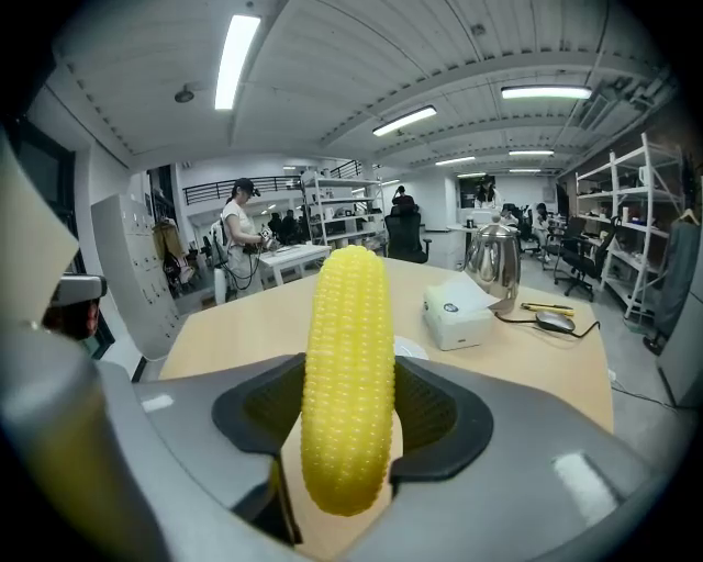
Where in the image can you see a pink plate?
I can't answer that: there isn't a pink plate in the photo.
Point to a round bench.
This photo doesn't show any round bench.
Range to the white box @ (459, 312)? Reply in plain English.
Somewhere near 25.1 cm.
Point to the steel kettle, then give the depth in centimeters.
(492, 263), 30.9 cm
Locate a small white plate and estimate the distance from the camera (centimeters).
(413, 349), 27.9 cm
